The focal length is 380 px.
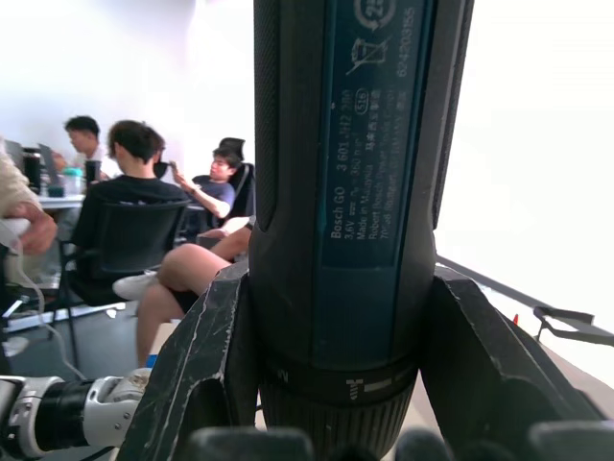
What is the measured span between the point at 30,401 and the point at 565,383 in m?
0.43

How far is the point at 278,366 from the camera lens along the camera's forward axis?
76 millimetres

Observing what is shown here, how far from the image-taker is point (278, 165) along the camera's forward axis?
0.205 ft

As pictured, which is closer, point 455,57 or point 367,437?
point 455,57

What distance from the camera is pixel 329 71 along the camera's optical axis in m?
0.06

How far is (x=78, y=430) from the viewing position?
1.094ft

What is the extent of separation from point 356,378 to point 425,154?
4.3 cm

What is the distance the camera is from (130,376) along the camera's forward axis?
370 mm

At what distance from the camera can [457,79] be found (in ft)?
0.20

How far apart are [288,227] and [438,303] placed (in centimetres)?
3.5

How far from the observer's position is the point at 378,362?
0.07 meters

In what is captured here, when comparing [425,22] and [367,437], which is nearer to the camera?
[425,22]

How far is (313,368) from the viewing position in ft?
0.24

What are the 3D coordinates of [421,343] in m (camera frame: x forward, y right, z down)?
(0.079, 0.024, 0.024)

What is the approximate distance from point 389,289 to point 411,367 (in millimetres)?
22

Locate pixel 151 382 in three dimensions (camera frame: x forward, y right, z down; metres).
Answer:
(0.058, -0.025, 0.024)

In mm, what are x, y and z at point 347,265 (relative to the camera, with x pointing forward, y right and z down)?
(64, 6, 6)

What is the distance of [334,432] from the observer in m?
0.08

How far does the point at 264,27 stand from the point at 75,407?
396mm
